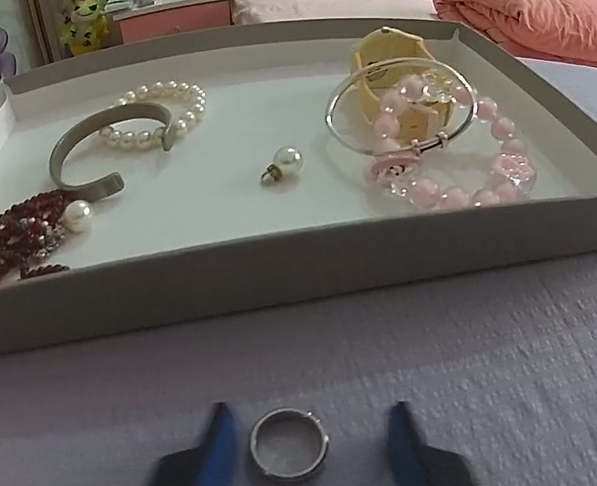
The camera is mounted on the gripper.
[request] I want to know how far the grey cuff located at x=89, y=152 is from the camera.
[reply] 0.231m
[request] the camera and the tray located at x=239, y=280 more than 0.31m apart?
[reply] no
[request] how far away is the pearl pendant located at x=284, y=163 from the camera in this shot
[reply] 0.199m
[request] For this image, is the camera closer to pixel x=329, y=293 or not, when compared with pixel x=323, y=181?
[reply] yes
[request] Please estimate how far the tray located at x=239, y=280 lies from the pearl pendant located at x=284, y=163.
[reply] 0.077m
[request] For this photo, is pixel x=436, y=356 or pixel x=45, y=112 closer to the camera?
[reply] pixel x=436, y=356
[request] Range to pixel x=85, y=109?
[reply] 0.266m
[request] Given 0.05m, is pixel x=264, y=481 nearer the camera than that?
[reply] no
